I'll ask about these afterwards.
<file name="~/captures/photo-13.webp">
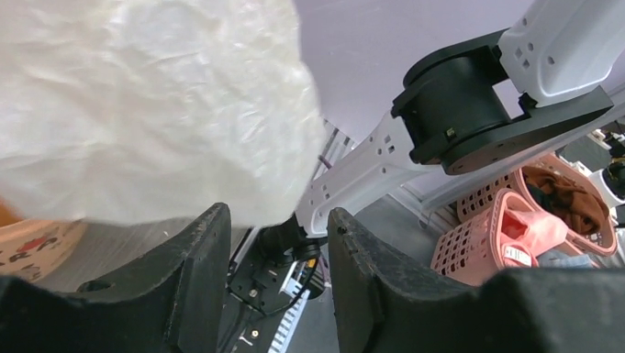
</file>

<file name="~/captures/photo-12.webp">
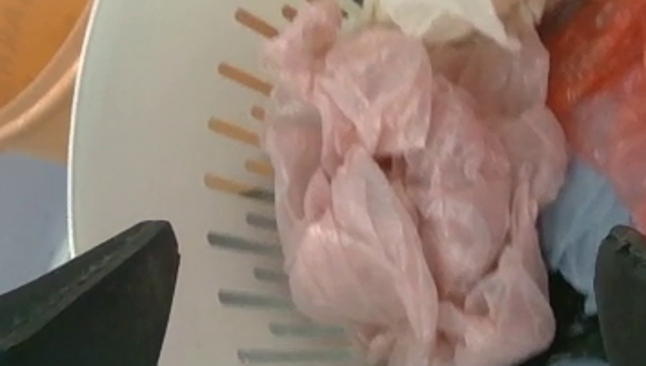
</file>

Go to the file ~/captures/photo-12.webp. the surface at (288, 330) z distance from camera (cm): 35.4
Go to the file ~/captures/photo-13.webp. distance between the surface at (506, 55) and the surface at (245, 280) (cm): 43.2
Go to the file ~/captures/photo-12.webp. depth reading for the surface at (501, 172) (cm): 31.2
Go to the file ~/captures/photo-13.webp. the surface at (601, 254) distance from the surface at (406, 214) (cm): 36.0
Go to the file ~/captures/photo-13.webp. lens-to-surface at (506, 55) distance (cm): 30.0
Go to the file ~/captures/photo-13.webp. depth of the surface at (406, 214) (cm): 82.7
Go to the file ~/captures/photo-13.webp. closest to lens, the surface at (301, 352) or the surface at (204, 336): surface at (204, 336)
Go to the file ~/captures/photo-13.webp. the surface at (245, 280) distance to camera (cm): 56.8
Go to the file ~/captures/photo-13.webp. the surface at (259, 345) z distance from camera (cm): 54.3
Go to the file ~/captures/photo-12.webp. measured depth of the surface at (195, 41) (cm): 35.4
